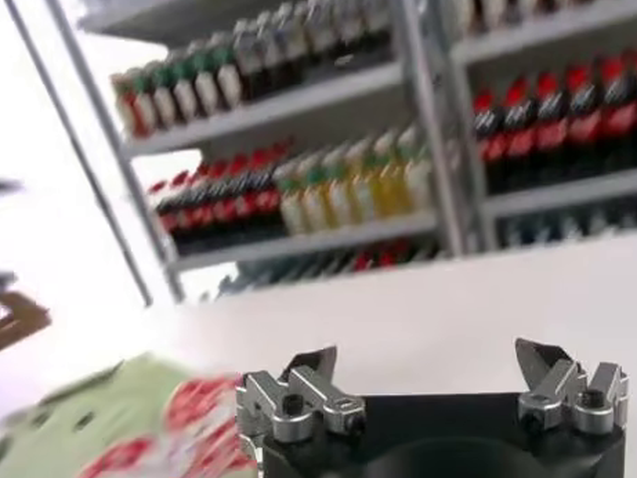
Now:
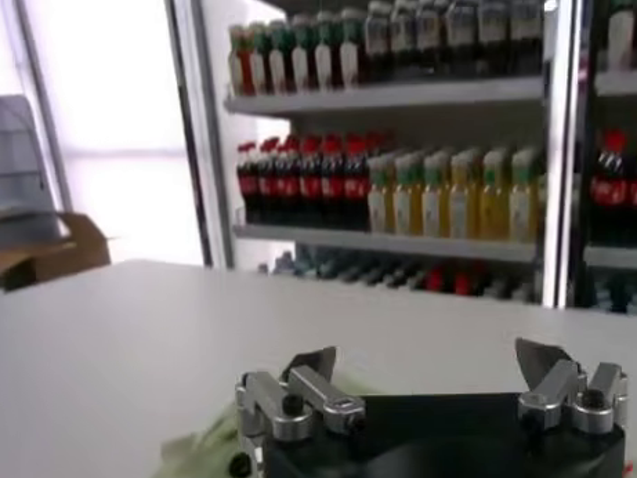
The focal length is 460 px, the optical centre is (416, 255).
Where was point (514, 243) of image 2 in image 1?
[420, 213]
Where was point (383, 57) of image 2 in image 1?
[260, 72]
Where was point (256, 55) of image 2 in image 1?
[142, 97]
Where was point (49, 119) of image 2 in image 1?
out of view
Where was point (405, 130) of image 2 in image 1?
[306, 133]
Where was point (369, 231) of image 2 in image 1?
[291, 235]
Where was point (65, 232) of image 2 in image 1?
[4, 314]
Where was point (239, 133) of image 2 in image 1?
[149, 174]
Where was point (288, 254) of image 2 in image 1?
[228, 276]
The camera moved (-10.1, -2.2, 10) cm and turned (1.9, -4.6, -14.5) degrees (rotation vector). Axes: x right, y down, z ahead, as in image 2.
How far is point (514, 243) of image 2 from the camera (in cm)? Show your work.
In image 1: (420, 213)
Lens distortion: small
Corrected for the turn = (420, 213) rotated by (-1.9, 4.6, 14.5) degrees = (465, 235)
Shift in x = 465 − 514 = -49 px
Pixels from centre = 465 − 416 = 49 px
Depth = (focal length × move right − pixels from centre × move ahead) / shift = (460 × (-10.1) − 49 × 10) / (-49) = (-4646 − 490) / (-49) = -5136 / (-49) = 104.8 cm
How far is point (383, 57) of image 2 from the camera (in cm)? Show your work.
In image 1: (260, 72)
Lens distortion: small
Corrected for the turn = (260, 72) rotated by (-1.9, 4.6, 14.5) degrees = (348, 65)
Shift in x = 348 − 383 = -35 px
Pixels from centre = 348 − 416 = -68 px
Depth = (focal length × move right − pixels from centre × move ahead) / shift = (460 × (-10.1) − (-68) × 10) / (-35) = (-4646 − (-680)) / (-35) = -3966 / (-35) = 113.3 cm
